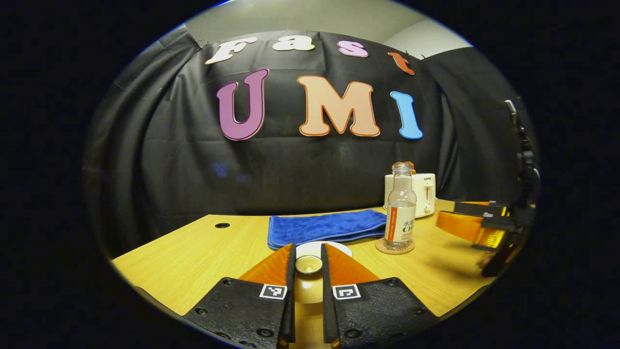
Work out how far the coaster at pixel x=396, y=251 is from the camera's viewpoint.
Looks like 9.3 in.
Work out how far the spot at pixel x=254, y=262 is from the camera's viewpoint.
Looks like 9.1 in.
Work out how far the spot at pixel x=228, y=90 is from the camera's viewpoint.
Looks like 19.2 in.
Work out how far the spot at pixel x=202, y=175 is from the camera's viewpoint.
Looks like 20.6 in.
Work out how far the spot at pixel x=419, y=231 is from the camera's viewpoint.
Looks like 12.2 in.
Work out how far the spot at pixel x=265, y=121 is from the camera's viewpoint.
Looks like 21.0 in.
